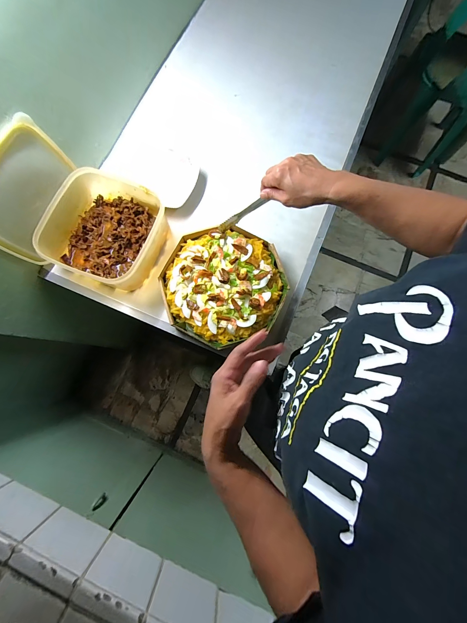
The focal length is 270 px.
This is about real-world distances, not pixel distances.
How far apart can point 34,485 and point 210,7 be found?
1506mm

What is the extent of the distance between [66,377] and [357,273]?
4.679 ft

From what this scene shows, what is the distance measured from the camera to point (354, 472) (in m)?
0.18

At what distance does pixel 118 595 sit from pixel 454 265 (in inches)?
24.67

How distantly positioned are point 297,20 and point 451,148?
0.99m

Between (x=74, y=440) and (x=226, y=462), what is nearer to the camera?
(x=226, y=462)

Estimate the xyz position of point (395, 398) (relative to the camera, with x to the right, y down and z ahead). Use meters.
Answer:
(0.112, 0.059, 0.187)

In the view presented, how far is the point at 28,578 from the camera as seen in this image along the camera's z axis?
1.364 ft

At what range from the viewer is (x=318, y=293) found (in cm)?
132.7

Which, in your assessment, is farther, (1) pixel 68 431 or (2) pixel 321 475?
(1) pixel 68 431

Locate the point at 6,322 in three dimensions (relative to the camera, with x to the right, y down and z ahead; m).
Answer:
(-0.484, 0.021, 0.565)

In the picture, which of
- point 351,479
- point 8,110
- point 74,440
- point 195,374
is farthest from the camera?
point 195,374

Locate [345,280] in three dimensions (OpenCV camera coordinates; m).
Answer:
(0.569, -0.164, 1.353)

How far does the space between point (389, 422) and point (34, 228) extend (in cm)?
64.1

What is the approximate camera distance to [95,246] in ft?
1.94

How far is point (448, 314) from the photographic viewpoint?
19.1 cm

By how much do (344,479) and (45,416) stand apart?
1.13 meters

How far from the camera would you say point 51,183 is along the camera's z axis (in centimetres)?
51.6

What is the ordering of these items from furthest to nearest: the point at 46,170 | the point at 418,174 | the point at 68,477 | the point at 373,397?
the point at 418,174 > the point at 68,477 > the point at 46,170 > the point at 373,397

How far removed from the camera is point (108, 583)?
0.43 metres

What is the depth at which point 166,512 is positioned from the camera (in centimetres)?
76.6

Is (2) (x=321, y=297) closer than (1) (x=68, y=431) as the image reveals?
No

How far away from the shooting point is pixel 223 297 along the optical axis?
1.742 ft
